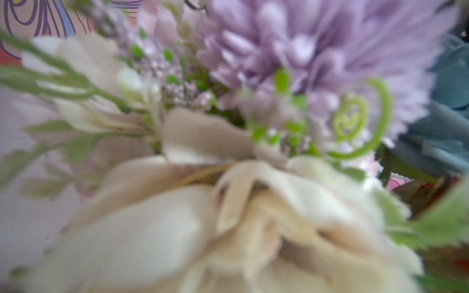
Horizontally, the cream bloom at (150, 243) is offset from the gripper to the left.
